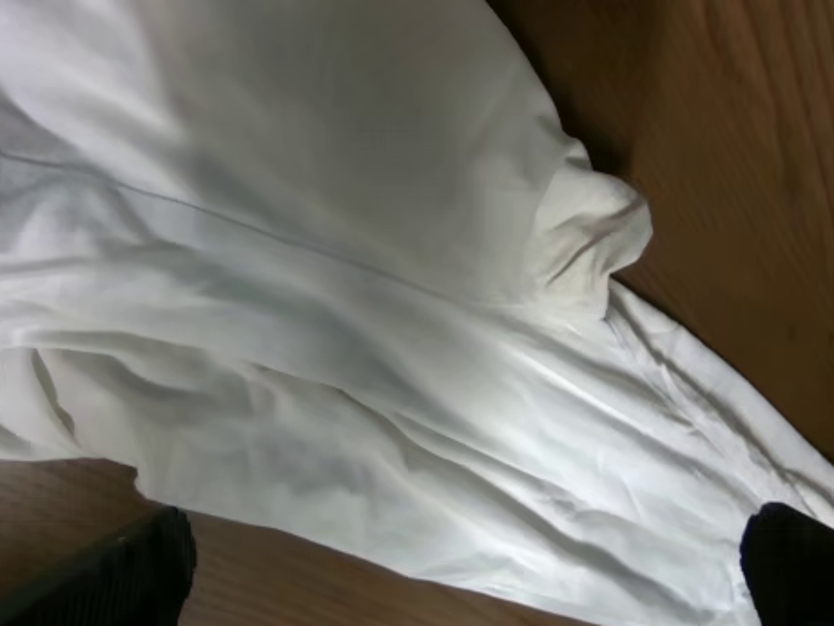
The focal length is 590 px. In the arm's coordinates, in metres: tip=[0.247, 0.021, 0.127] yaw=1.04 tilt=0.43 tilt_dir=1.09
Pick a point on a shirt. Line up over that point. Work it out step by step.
Shirt: at (341, 273)
Where the gripper would land: (304, 271)
Offset right in the image ≈ 0.013 m
Offset up in the image ≈ -0.003 m
Image right, in the arm's axes = (cos(yaw), sin(yaw)) = (cos(1.04), sin(1.04)) = (0.506, 0.862)
Image up, in the arm's axes = (-sin(yaw), cos(yaw)) = (-0.862, 0.506)
Move = offset right × image right + offset up × image up = 0.013 × (0.506, 0.862) + (-0.003) × (-0.862, 0.506) = (0.009, 0.010) m
New position = tip + move = (0.247, 0.021) + (0.009, 0.010) = (0.256, 0.031) m
Length of the move = √(0.009² + 0.010²) = 0.013 m
Lined up before the move (within 0.02 m)? 0.013 < 0.02, so yes
